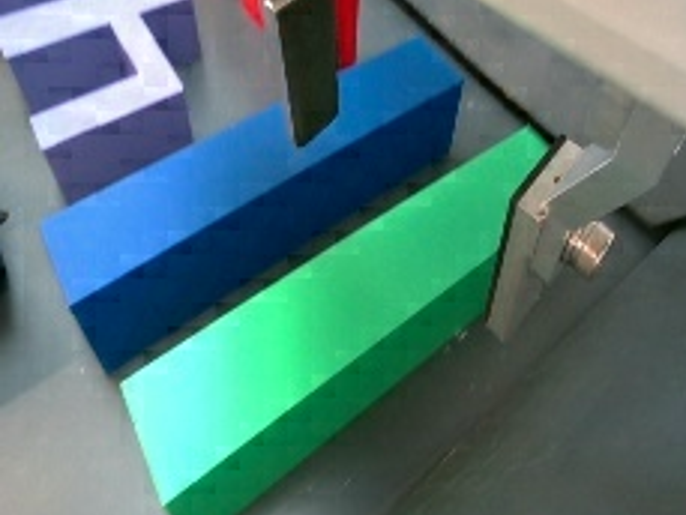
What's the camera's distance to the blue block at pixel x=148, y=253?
I'd say 17.8 cm.
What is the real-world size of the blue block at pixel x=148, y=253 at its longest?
19.4 cm, roughly.
